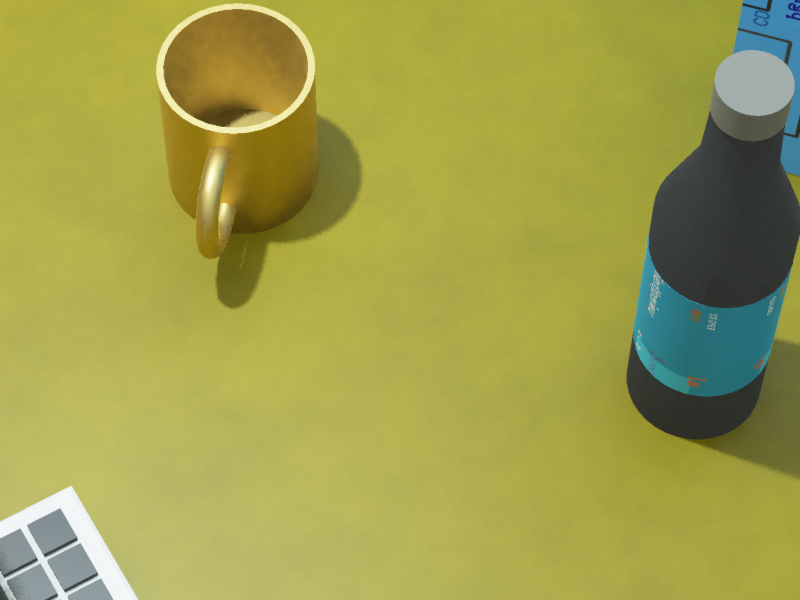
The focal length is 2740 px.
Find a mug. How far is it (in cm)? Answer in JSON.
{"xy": [235, 90], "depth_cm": 128.0}
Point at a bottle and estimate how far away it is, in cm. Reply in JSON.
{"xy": [718, 260], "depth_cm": 108.6}
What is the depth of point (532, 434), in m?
1.211
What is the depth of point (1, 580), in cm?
115.8
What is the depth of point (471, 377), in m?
1.226
